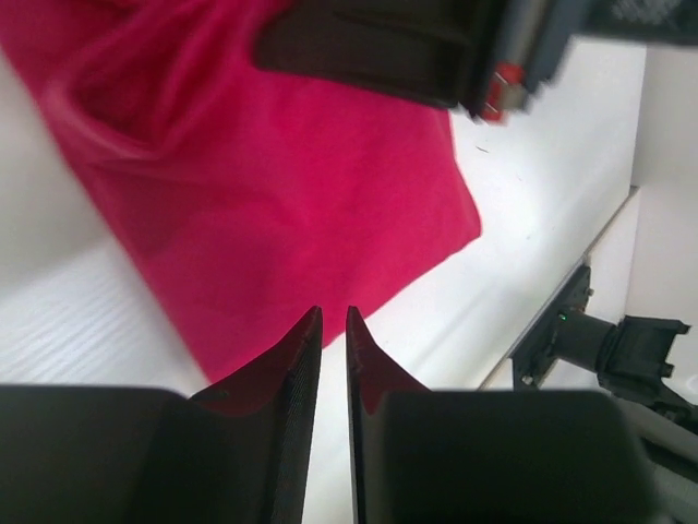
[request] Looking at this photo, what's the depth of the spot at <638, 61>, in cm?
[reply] 50.8
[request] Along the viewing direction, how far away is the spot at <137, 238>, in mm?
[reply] 166
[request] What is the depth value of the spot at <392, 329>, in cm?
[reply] 30.9
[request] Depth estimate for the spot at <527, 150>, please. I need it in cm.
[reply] 37.7
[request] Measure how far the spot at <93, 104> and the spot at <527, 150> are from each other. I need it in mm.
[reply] 342
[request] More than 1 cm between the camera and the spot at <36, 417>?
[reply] yes
